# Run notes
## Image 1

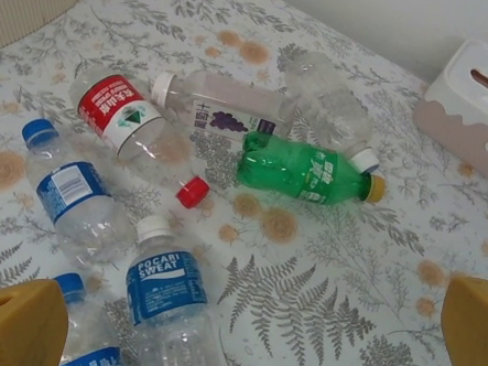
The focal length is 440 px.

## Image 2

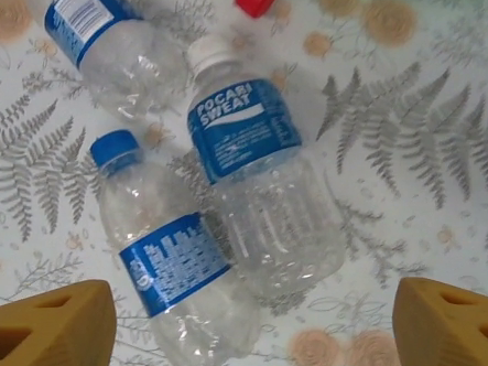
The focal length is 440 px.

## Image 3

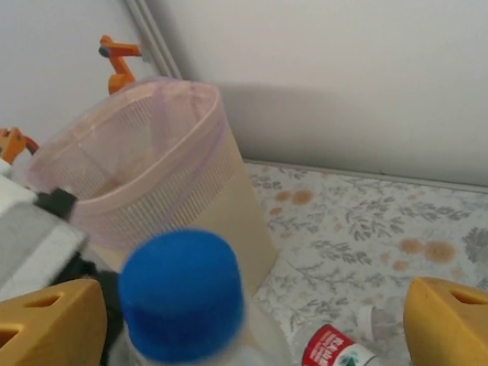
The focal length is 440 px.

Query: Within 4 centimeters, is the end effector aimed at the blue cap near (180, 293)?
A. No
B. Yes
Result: B.
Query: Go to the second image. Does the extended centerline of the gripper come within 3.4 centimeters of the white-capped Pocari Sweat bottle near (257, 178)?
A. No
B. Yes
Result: A.
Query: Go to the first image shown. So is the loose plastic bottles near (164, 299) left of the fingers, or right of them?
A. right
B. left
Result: B.
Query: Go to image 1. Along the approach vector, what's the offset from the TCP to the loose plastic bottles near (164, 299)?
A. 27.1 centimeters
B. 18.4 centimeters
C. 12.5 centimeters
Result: B.
